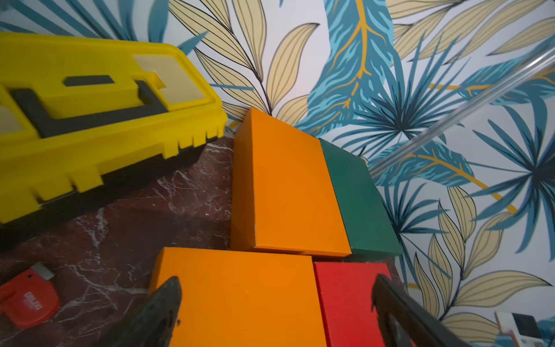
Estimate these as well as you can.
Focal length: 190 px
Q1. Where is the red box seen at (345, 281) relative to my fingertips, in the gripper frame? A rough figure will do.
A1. Right: 14cm / down: 27cm / forward: 19cm

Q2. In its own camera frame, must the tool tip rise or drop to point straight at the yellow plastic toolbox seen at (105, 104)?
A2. Up

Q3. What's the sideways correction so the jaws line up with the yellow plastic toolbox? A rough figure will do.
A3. Left: 21cm

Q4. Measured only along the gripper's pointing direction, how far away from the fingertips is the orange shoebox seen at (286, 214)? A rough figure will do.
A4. 25cm

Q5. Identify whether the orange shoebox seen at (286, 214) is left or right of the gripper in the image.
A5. Right

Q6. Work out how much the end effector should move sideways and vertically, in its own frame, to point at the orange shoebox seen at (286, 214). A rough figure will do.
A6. Right: 2cm / down: 16cm

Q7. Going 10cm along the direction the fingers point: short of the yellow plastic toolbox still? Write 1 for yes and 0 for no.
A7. 1

